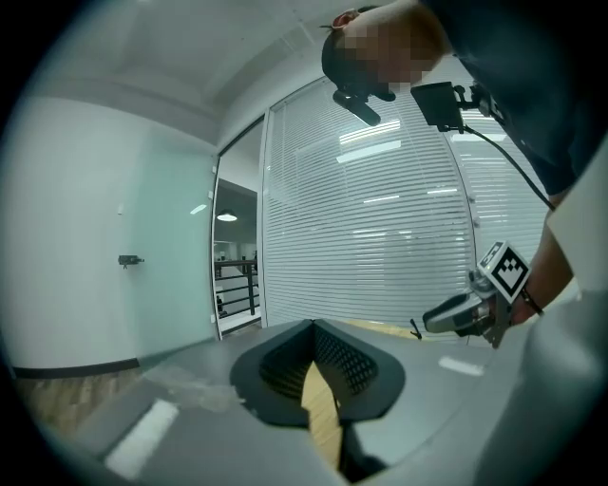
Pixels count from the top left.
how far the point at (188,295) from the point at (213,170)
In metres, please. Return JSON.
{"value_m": 1.45}
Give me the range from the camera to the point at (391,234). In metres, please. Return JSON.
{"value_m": 0.55}
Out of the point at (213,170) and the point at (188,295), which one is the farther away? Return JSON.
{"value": "point at (213,170)"}
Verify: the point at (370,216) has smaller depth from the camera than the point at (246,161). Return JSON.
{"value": true}
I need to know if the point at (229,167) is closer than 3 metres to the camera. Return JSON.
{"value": true}
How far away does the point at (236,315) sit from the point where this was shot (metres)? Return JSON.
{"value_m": 1.88}
